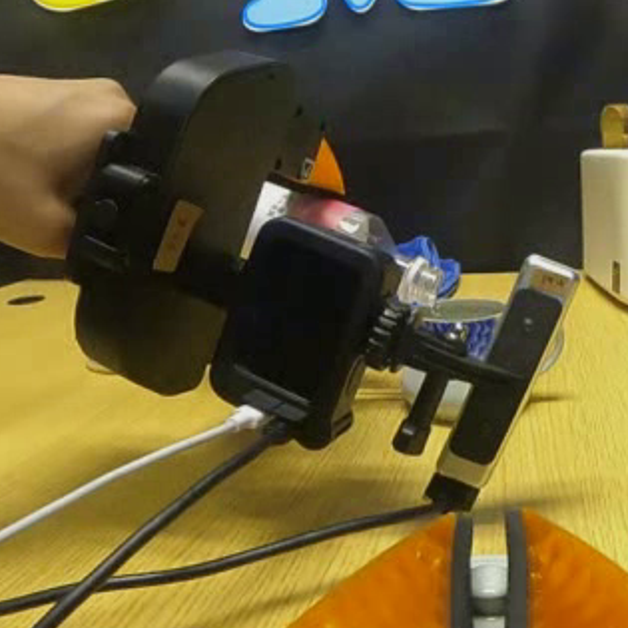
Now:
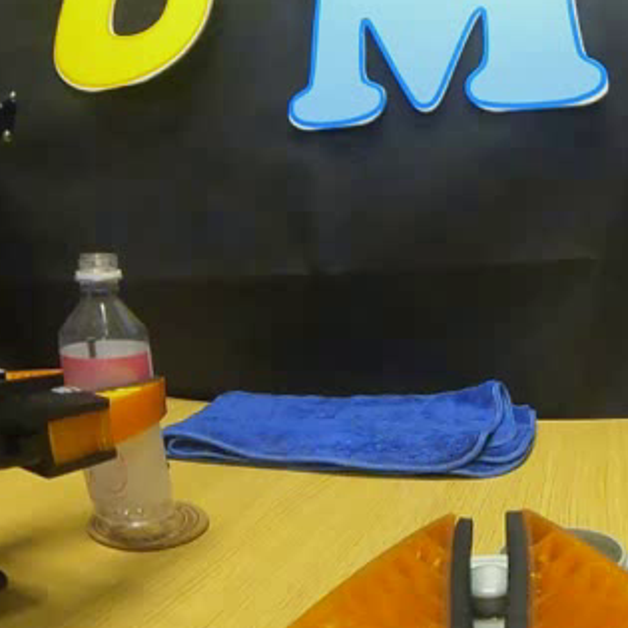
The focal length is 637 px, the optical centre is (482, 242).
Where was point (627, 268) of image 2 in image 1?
[534, 138]
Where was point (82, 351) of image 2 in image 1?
moved
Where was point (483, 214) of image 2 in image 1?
[409, 97]
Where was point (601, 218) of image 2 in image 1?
[509, 99]
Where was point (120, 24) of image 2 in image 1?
out of view
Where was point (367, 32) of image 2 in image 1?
out of view
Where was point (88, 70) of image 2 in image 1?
out of view
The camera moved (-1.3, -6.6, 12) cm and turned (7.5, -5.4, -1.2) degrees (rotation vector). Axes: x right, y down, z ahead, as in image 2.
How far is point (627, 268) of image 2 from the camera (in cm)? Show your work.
Match in image 1: (534, 138)
Lens distortion: too large to triangulate
Depth ≈ 63.6 cm
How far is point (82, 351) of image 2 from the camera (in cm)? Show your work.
Match in image 1: it moved, so can't triangulate
Depth ≈ 30.5 cm
